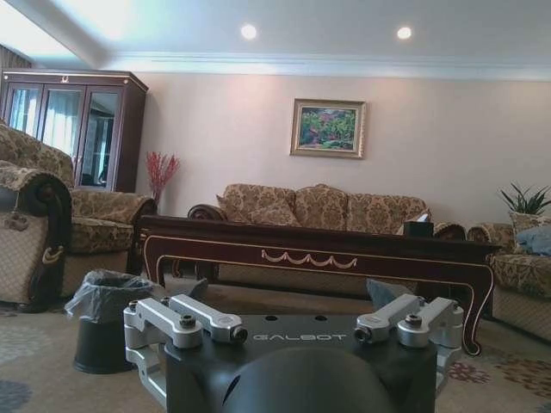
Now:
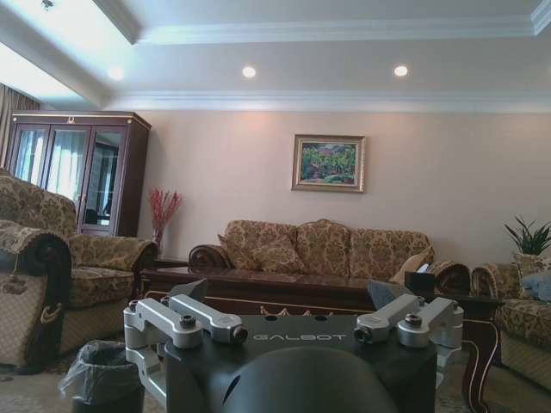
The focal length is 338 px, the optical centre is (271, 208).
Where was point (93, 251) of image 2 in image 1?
[92, 205]
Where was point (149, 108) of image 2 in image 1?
[146, 70]
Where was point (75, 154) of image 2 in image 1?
[69, 115]
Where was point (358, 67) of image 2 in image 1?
[361, 28]
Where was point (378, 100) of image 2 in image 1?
[380, 65]
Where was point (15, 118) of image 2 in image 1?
[6, 76]
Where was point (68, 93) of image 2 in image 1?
[61, 51]
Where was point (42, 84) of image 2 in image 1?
[35, 41]
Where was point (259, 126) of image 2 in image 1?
[258, 90]
